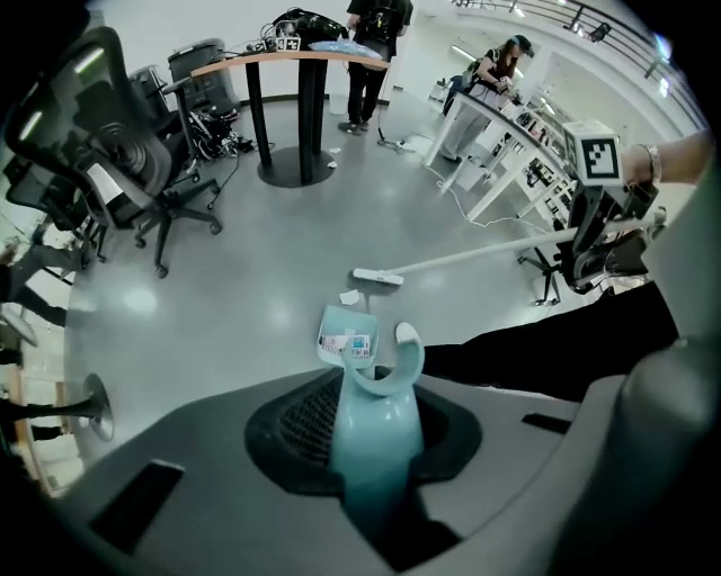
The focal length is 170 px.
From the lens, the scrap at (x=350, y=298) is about 79.3 cm away.
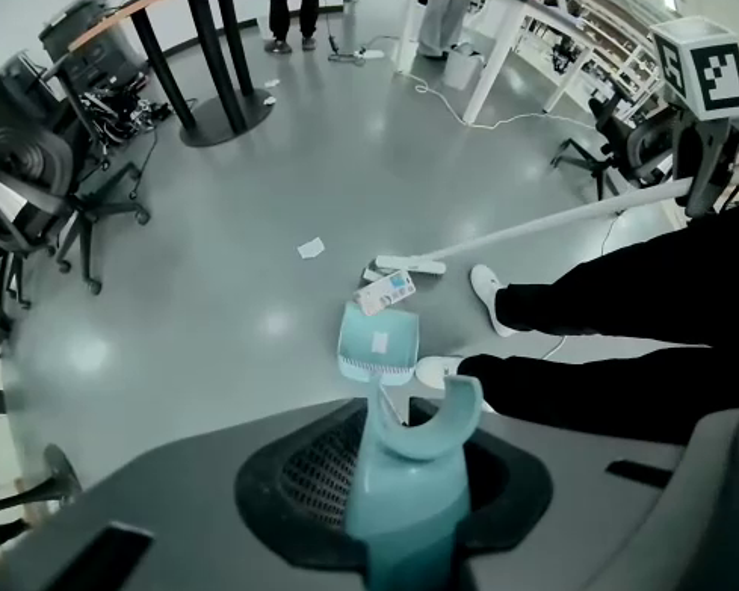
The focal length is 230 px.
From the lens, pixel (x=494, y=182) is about 98.7 cm away.
